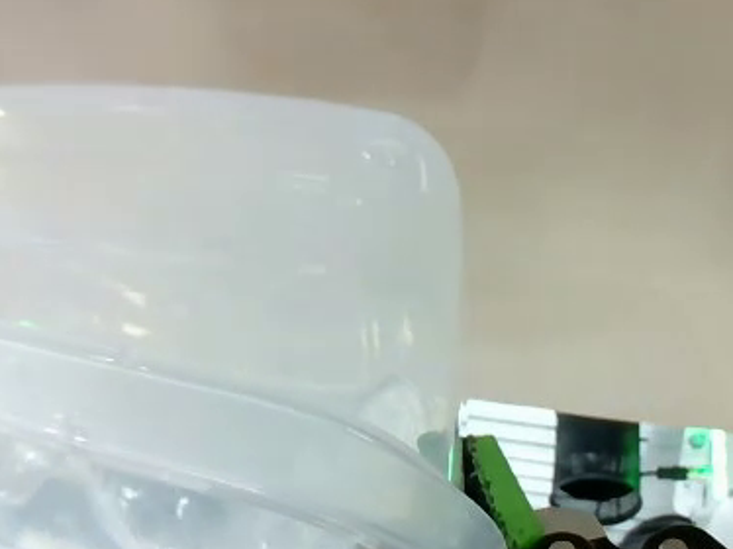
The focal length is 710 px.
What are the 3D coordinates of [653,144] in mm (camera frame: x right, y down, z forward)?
(122, -57, 286)

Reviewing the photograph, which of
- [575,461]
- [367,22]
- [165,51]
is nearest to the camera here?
[367,22]

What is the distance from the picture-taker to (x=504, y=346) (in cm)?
38.6

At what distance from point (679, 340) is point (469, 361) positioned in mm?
119

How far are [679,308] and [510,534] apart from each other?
258 millimetres

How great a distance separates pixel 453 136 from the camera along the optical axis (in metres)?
0.308

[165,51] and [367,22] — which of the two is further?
[165,51]

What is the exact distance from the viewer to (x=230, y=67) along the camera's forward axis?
12.28 inches

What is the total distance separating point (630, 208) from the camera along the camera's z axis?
310 mm

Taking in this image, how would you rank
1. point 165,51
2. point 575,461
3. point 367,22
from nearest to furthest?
point 367,22
point 165,51
point 575,461

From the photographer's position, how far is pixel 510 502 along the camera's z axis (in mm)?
127

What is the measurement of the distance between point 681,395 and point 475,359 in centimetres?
12.3

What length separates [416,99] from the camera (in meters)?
0.301

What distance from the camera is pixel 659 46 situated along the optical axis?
0.257 metres

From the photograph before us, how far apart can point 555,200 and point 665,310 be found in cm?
8.8

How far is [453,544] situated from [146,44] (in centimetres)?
27.9

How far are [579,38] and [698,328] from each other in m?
0.172

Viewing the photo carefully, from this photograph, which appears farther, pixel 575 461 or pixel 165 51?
pixel 575 461

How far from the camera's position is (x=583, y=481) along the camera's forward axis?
57.5cm

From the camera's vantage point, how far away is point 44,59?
330 millimetres

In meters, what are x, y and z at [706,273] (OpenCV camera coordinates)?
(0.165, -0.002, 0.320)

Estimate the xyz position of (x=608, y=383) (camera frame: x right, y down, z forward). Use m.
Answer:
(0.137, 0.062, 0.386)
